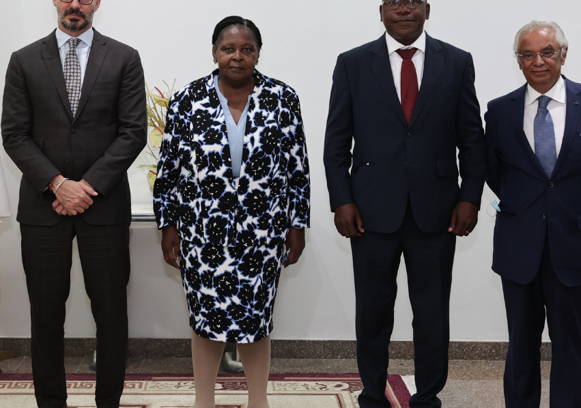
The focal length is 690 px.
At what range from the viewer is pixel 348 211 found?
284cm

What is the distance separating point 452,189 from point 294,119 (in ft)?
2.28

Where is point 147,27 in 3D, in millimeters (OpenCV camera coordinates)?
(-842, -1038, 3981)

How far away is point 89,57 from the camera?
2.82m

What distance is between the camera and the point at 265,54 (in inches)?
160

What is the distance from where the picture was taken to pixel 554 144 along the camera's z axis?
110 inches

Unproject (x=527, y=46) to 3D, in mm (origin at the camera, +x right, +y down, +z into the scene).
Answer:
(929, -624, 2787)

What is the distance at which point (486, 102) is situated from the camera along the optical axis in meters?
4.25

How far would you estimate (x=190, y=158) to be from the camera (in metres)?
2.68

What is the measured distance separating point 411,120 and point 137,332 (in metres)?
2.28

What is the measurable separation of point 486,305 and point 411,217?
1.72m

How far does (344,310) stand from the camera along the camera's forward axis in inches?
168

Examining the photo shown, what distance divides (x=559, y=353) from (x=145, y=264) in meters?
2.33

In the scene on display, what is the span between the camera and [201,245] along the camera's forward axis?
106 inches

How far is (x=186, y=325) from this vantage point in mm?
4214

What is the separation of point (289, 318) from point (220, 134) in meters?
1.88

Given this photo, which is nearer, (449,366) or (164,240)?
(164,240)

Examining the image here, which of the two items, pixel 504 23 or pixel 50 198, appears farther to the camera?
pixel 504 23

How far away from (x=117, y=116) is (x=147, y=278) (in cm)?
154

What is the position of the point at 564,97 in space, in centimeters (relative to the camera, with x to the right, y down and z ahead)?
(109, -42, 284)

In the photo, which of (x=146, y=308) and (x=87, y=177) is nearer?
(x=87, y=177)
